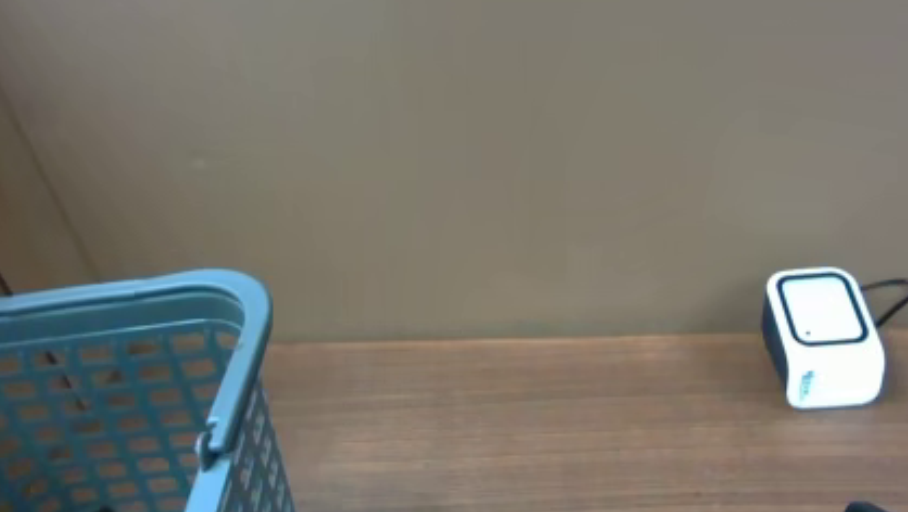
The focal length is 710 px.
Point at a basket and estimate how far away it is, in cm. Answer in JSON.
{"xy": [31, 408], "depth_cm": 53.2}
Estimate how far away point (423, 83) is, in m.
0.669
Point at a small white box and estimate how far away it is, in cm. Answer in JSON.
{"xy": [824, 348], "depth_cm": 66.2}
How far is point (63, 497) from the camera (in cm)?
57.9
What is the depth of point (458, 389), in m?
0.771
